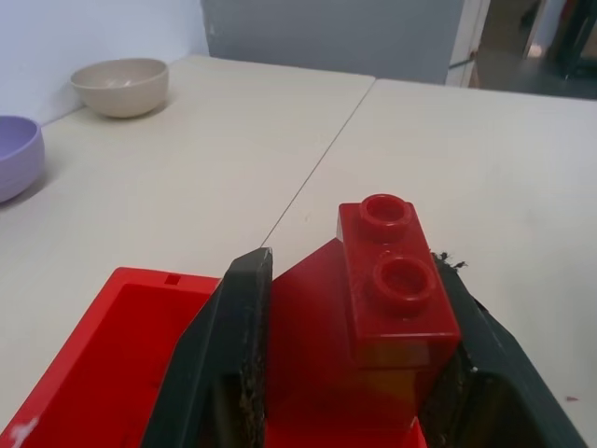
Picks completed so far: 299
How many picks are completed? 299 picks
How far is the red block near (398, 285) from me, looking through this camera? Measure in centimetres. No need to be exact. The depth of the red block near (398, 285) is 7 centimetres.
Looking at this photo, what's the depth of the surface at (76, 399)? Measure in centimetres. No need to be exact. The distance from the camera to the surface at (76, 399) is 17 centimetres.
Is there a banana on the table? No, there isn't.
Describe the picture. A black gripper holds a red toy brick with two studs above a red tray on a pale table, with a purple bowl and a beige bowl off to the left.
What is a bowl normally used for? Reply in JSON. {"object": "bowl", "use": "holding food or small items"}
